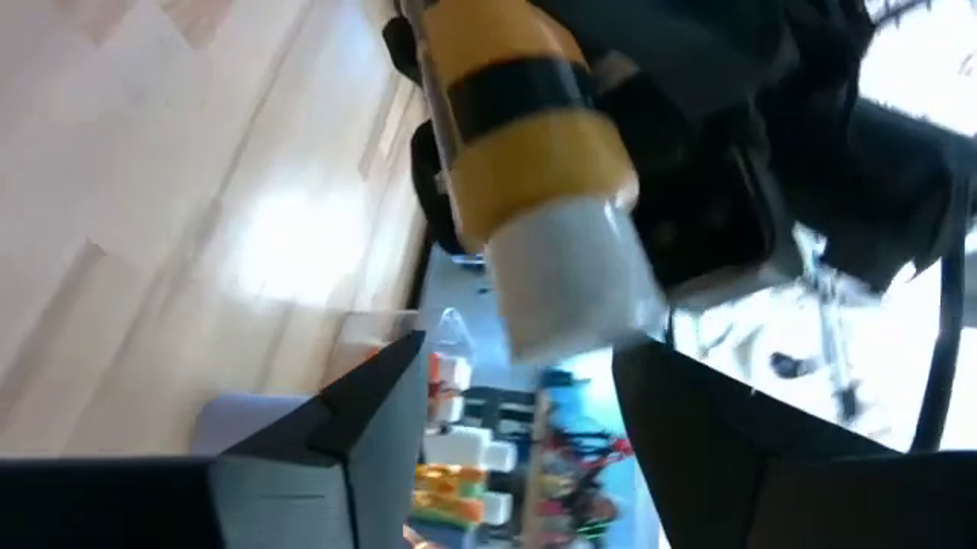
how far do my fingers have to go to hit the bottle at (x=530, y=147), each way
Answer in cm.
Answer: left 0.3, up 4.6, back 1.2
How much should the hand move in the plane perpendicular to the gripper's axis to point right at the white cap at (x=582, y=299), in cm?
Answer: right 0.5, up 2.4
